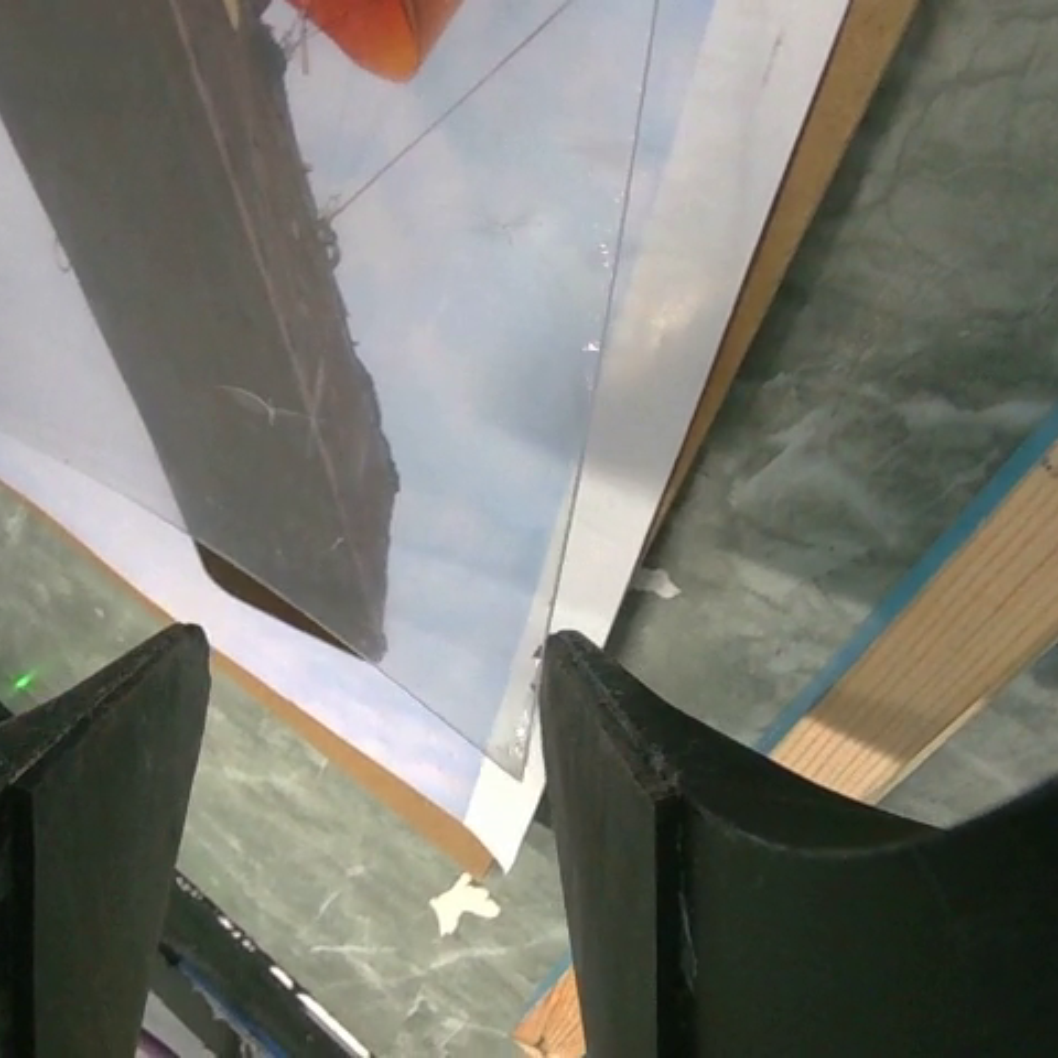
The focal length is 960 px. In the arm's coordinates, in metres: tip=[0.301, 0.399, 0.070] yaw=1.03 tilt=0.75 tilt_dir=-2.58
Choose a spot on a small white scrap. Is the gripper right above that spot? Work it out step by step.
Small white scrap: at (466, 898)
Where the gripper would land: (538, 524)
Offset right in the picture ≈ -0.017 m
Offset up in the picture ≈ -0.129 m
Picture right, in the arm's axes = (cos(yaw), sin(yaw)) = (cos(1.03), sin(1.03)) = (0.515, 0.857)
Picture up, in the arm's axes = (-sin(yaw), cos(yaw)) = (-0.857, 0.515)
Move = offset right · picture right + offset up · picture up = -0.017 · (0.515, 0.857) + (-0.129) · (-0.857, 0.515) = (0.102, -0.081) m
Target = tip + move = (0.301, 0.399) + (0.102, -0.081) = (0.403, 0.318) m
Length of the move = √(0.102² + (-0.081)²) = 0.130 m
Lined up (within 0.02 m)? 0.130 ≥ 0.02, so no
